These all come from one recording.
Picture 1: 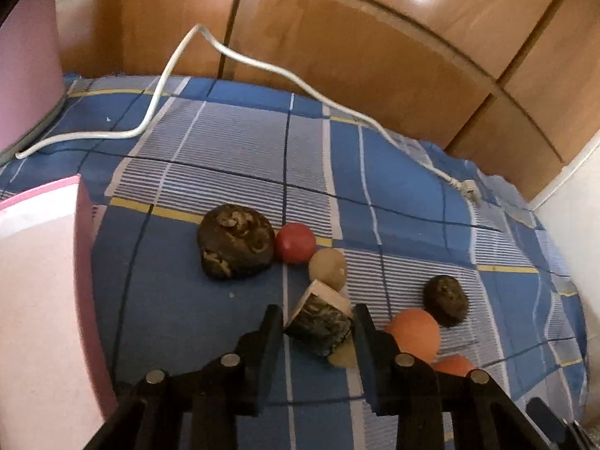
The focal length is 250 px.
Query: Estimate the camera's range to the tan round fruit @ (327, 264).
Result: 5.8 in
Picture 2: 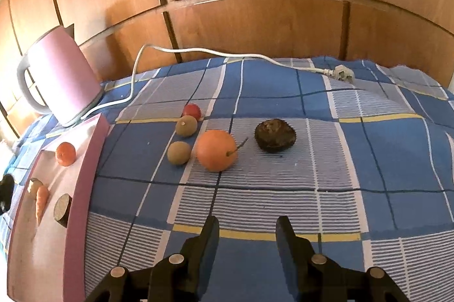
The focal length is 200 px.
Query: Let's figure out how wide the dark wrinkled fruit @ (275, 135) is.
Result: 1.6 in
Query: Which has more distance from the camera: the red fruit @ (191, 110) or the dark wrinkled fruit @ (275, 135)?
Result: the red fruit
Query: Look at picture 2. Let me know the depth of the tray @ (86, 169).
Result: 7.3 in
